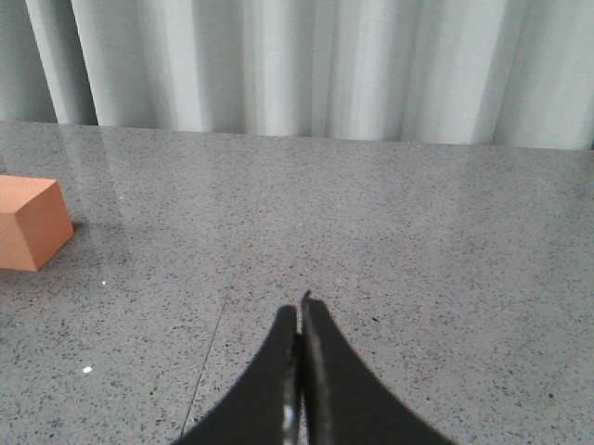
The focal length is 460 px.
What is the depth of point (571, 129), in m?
0.631
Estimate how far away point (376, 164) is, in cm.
59.7
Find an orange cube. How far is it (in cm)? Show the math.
Location: (35, 226)
Edges: (36, 178), (36, 270)
Size in pixels = 270 - 178 = 92 px
True size: about 8.3 cm
Depth = focal length * true size / size in pixels = 460 * 8.3 / 92 = 41.5 cm
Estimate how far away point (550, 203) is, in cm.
51.9
